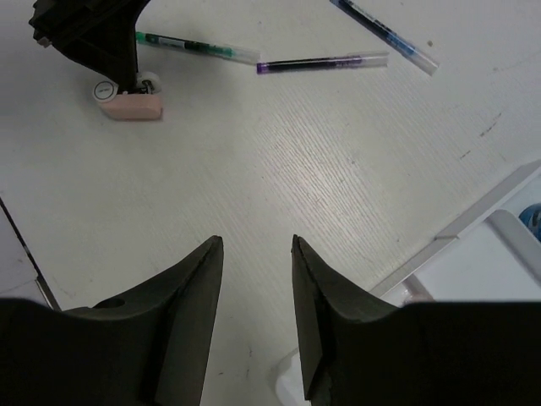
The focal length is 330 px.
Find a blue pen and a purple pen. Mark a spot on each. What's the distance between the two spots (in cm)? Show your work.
Blue pen: pixel (407, 48), depth ≈ 35.4 cm
Purple pen: pixel (363, 59), depth ≈ 35.5 cm
Difference in the image plane ≈ 4.8 cm
Depth difference = 35.5 − 35.4 = 0.1 cm
Total distance = √(difference in the image plane² + depth difference²) = √(4.8² + 0.1²) = 4.8 cm
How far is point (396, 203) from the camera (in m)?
0.336
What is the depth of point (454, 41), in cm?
35.5
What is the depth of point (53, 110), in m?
0.364
